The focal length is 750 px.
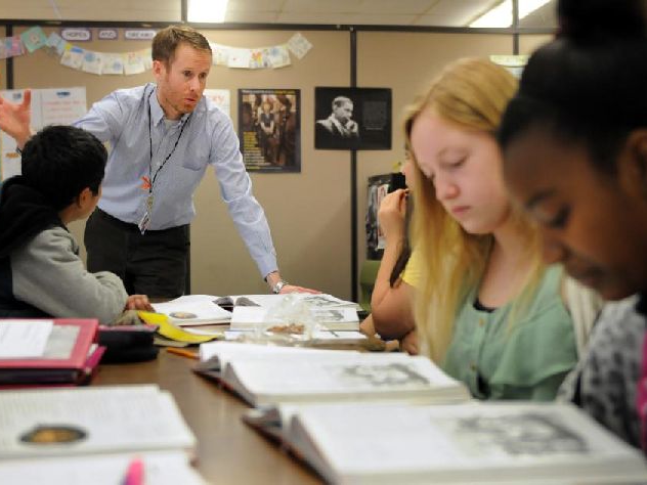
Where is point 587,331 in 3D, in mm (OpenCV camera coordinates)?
(324, 109, 930)

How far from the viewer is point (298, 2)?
15.9 ft

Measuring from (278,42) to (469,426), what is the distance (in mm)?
2958

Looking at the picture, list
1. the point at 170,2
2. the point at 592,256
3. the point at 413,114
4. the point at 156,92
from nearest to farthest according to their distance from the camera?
the point at 592,256
the point at 413,114
the point at 156,92
the point at 170,2

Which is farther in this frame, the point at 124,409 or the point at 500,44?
the point at 500,44

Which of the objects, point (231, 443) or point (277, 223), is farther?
point (277, 223)

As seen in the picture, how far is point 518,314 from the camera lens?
104 cm

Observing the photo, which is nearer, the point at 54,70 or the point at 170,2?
the point at 54,70

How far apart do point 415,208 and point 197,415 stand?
2.01 ft

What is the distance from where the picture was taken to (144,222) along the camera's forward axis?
8.45 ft

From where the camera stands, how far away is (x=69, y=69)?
3.27 m

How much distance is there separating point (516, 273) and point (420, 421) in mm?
547

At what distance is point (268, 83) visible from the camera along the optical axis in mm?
3400

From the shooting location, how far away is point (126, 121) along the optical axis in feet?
8.46

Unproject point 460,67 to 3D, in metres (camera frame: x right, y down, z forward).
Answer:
(0.21, -0.27, 1.14)

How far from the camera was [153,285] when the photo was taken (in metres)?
2.55

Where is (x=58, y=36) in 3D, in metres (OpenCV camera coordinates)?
(-1.14, -0.89, 3.24)

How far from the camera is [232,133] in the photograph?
2.70 m

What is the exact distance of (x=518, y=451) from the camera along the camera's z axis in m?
0.58

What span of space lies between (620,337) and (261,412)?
1.21 feet

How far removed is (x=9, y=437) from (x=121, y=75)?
2.87 metres

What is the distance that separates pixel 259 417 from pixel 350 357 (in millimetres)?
295

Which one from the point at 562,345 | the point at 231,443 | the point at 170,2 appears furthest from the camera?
the point at 170,2
